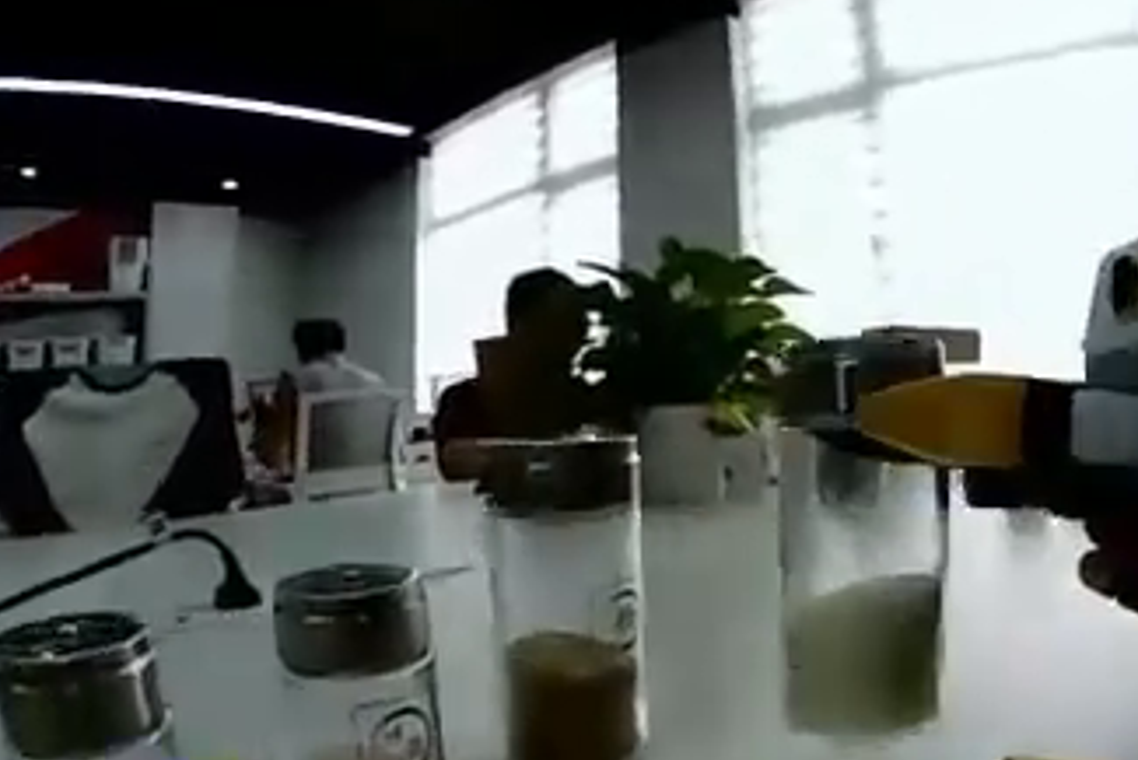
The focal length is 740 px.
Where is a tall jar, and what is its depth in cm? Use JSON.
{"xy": [558, 492], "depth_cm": 23.5}
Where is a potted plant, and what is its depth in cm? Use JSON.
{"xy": [691, 348], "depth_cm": 97.0}
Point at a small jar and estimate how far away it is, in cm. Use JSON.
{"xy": [355, 656], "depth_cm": 17.4}
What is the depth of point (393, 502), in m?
1.09
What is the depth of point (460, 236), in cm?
399.0
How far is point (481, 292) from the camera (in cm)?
387.9
